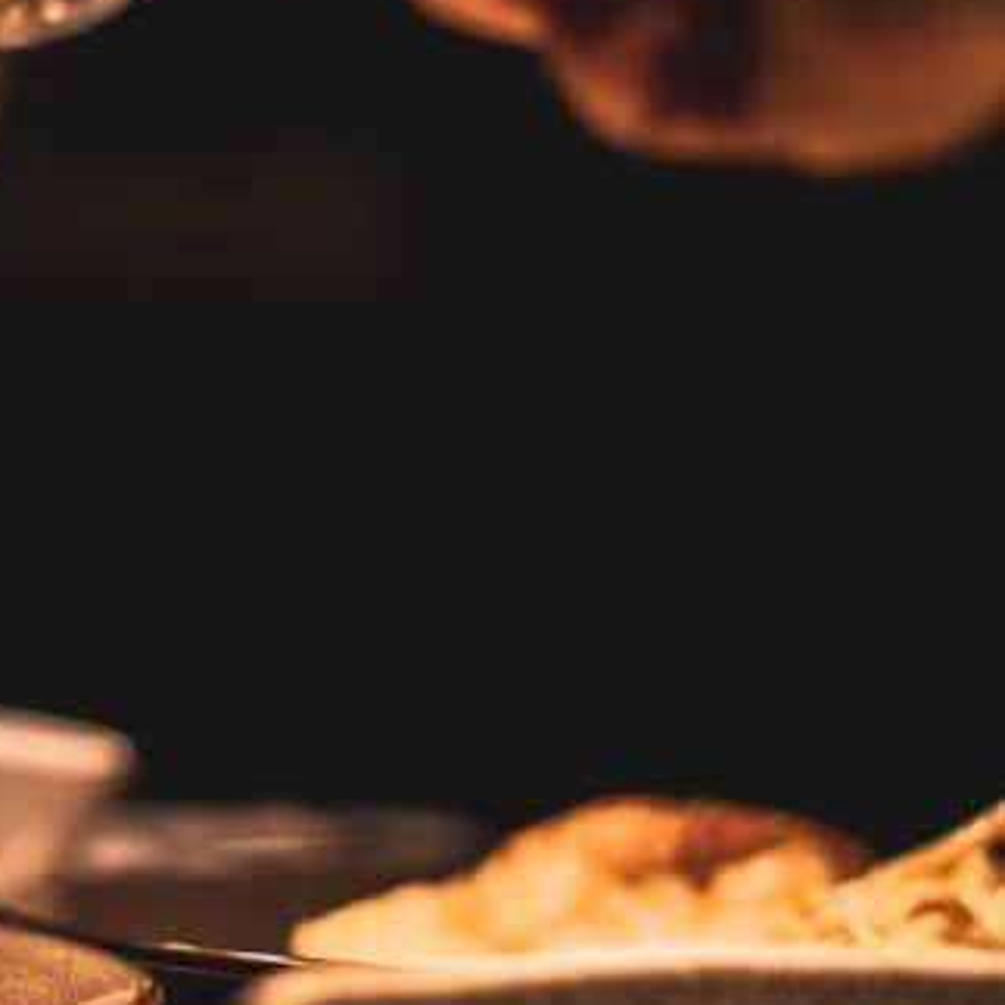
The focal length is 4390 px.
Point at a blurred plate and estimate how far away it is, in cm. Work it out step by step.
Pixel: (238, 878)
Edges: (7, 910), (486, 835)
Size in pixels = √((486 − 7)² + (910 − 835)²) = 485 px
Actual size ≈ 13.2 cm
Distance from the camera = focal length × actual size / size in pixels = 4390 × 13.2 / 485 = 119.5 cm
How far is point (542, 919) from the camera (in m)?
1.082
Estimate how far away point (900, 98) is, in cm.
81.4
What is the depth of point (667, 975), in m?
0.801
